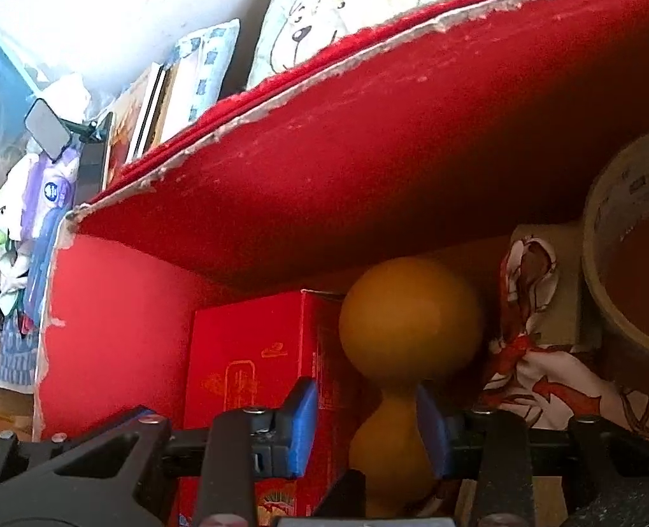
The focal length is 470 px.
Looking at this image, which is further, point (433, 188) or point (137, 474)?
point (433, 188)

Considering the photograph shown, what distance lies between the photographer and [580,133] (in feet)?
0.414

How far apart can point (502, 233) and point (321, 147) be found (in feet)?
0.309

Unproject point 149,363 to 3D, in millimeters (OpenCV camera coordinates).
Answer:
(-84, 47, 213)

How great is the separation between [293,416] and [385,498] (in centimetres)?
8.4

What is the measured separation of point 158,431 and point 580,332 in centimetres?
12.8

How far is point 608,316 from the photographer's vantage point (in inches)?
4.41

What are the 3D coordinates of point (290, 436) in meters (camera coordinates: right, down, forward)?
(-0.007, 0.035, 0.093)

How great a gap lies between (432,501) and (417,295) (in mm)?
77

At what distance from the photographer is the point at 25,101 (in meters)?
0.557

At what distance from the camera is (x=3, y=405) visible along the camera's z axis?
857 millimetres

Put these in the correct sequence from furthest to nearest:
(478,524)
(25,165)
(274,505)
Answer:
(25,165), (274,505), (478,524)

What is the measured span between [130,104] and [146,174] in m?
0.367

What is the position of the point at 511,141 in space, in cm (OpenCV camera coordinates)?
(5.7, -3.8, 13.4)

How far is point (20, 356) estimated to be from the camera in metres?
0.561

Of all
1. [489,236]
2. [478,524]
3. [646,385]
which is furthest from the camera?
[489,236]

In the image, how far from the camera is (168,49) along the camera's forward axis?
572 millimetres

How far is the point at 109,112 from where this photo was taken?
496 millimetres

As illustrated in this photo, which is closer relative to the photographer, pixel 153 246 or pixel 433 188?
pixel 433 188

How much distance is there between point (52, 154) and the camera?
54.8 centimetres

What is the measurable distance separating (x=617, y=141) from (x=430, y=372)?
0.101 metres

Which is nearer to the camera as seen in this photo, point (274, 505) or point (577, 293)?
point (577, 293)

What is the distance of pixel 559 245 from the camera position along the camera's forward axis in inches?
5.58
